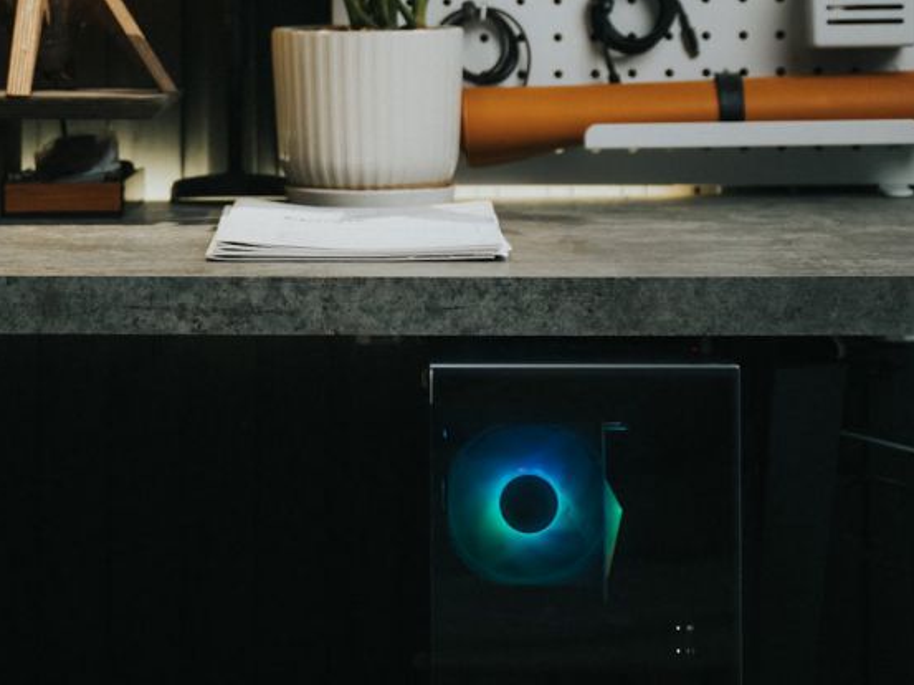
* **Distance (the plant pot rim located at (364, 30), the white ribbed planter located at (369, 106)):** 8 cm.
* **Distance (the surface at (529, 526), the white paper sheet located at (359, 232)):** 35 cm.
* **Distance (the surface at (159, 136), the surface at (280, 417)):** 40 cm.
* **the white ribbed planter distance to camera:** 254 cm.
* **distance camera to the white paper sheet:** 234 cm.
